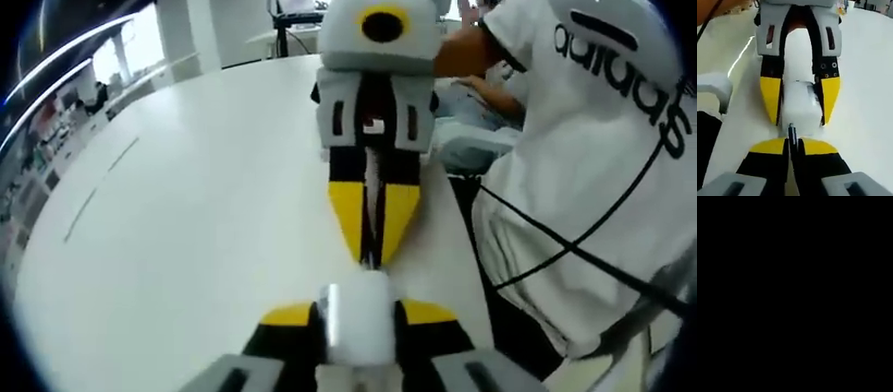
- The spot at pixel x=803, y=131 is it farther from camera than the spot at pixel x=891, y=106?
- No.
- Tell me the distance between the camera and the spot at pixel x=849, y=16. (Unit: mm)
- Approx. 806 millimeters.
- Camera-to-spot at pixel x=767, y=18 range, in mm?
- Approx. 133 millimeters.
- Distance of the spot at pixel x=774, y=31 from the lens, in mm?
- Approx. 137 millimeters.
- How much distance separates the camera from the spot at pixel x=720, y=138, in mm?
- Approx. 142 millimeters.
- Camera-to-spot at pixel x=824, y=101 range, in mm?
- Approx. 152 millimeters.
